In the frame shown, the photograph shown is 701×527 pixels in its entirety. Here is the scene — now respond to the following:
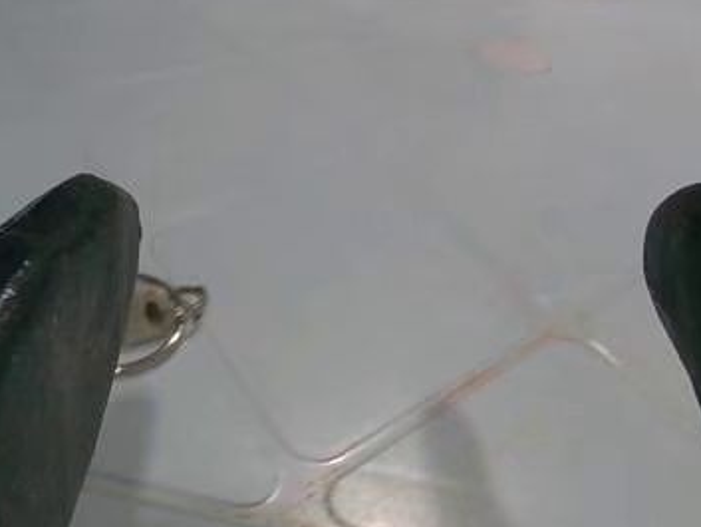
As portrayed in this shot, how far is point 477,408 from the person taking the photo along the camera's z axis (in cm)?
22.8

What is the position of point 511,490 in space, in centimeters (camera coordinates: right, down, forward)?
(3.9, 5.5, 20.7)

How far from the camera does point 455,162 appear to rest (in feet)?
1.159

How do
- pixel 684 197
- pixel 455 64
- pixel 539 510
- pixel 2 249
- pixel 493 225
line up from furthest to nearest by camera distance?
pixel 455 64
pixel 493 225
pixel 539 510
pixel 684 197
pixel 2 249

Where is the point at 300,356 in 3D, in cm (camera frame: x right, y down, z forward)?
(-1.5, 2.6, 23.3)

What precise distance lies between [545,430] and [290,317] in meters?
0.079

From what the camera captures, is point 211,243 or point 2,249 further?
point 211,243

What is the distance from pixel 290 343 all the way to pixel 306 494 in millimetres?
52

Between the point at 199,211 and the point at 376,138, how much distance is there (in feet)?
0.350

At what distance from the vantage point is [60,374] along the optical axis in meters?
0.075

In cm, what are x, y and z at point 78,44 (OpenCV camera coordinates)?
(-14.3, -11.3, 40.6)

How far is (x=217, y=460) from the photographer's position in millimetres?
199

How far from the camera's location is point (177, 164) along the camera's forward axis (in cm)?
31.4

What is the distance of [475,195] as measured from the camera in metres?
0.329

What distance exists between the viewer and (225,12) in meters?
0.487

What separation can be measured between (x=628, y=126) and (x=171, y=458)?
0.315 metres

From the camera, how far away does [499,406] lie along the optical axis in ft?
0.756

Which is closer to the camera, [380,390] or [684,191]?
[684,191]

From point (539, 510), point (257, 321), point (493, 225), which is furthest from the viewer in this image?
point (493, 225)

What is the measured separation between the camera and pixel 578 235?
0.315 metres

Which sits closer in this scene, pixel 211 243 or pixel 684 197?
pixel 684 197

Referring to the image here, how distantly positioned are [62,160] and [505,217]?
0.569ft

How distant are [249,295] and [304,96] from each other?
0.167 metres
